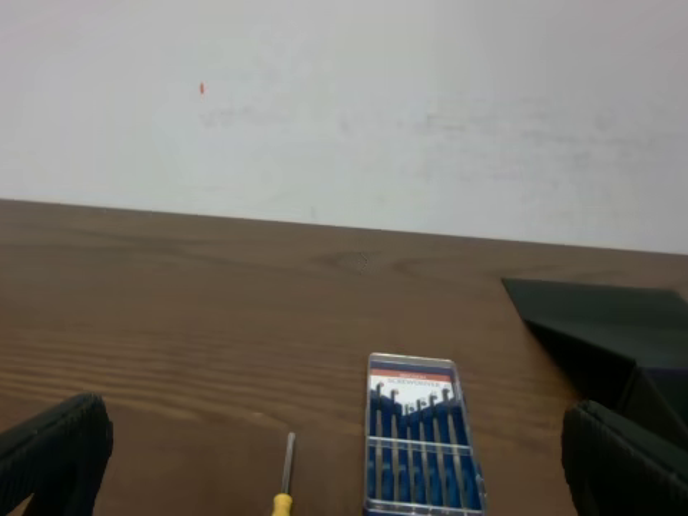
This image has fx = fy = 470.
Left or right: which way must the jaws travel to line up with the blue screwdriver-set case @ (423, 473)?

I'm going with right.

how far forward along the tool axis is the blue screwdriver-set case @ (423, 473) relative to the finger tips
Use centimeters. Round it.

12 centimeters or so.

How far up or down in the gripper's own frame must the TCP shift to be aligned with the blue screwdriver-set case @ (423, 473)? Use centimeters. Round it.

Go 17 centimeters down.

